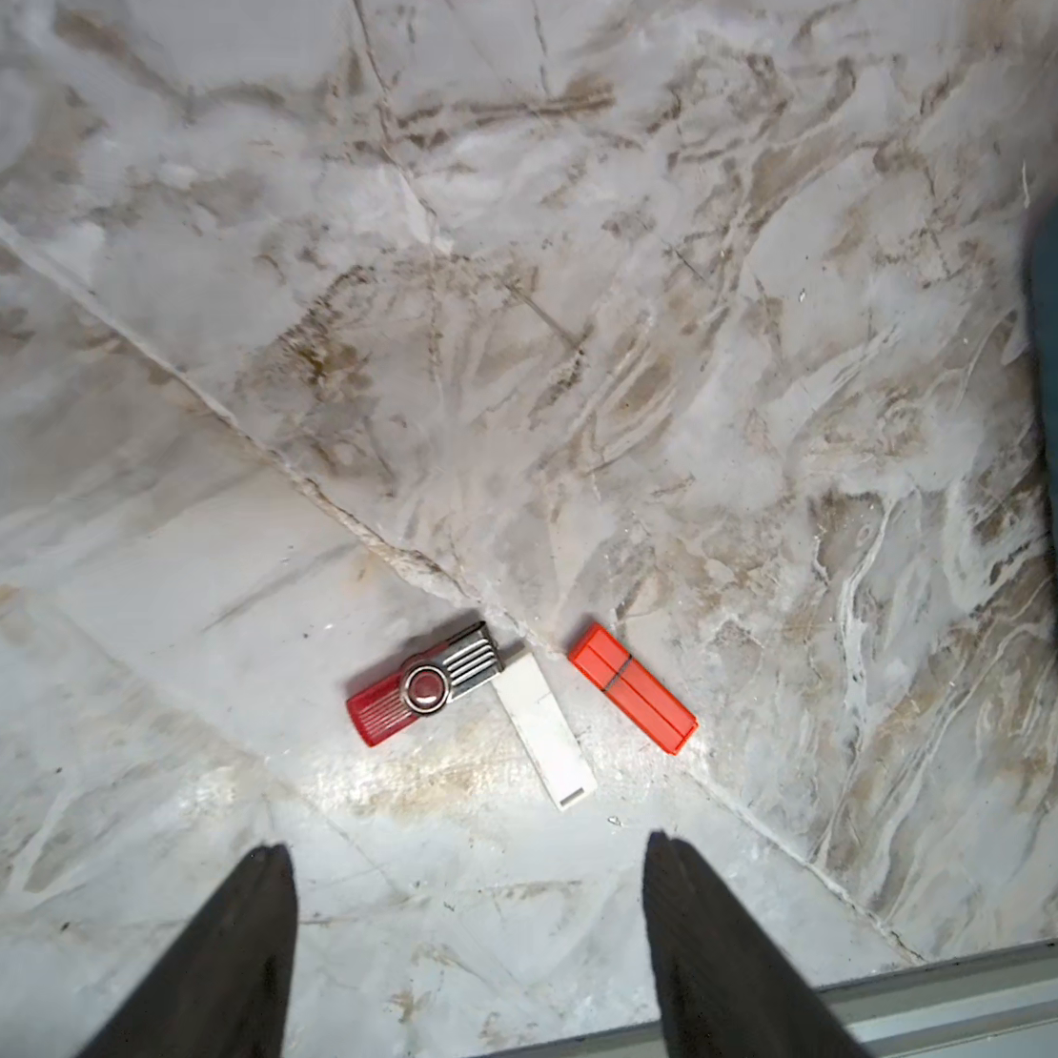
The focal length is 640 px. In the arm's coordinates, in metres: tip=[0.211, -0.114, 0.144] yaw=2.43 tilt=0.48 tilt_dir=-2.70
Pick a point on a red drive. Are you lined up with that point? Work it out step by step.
Red drive: pixel (600, 658)
Spot straight below the gripper: (395, 647)
Offset right in the image: about 0.073 m
Offset up in the image: about -0.005 m
Image right, in the arm's axes = (cos(yaw), sin(yaw)) = (cos(2.43), sin(2.43)) = (-0.757, 0.653)
Image up, in the arm's axes = (-sin(yaw), cos(yaw)) = (-0.653, -0.757)
Move = offset right * image right + offset up * image up = 0.073 * (-0.757, 0.653) + (-0.005) * (-0.653, -0.757) = (-0.052, 0.051) m
New position = tip + move = (0.211, -0.114) + (-0.052, 0.051) = (0.159, -0.063) m
Distance to move = sqrt((-0.052)^2 + 0.051^2) = 0.073 m
Lined up (within 0.02 m)? 0.073 >= 0.02, so no
